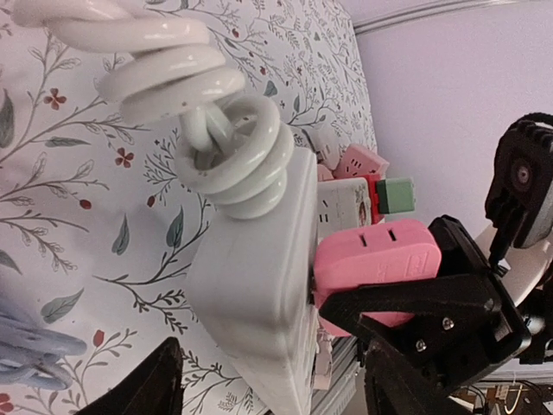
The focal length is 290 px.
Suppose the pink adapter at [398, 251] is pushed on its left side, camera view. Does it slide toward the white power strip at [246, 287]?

no

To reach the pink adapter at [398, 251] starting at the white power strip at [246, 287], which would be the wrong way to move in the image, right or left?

left

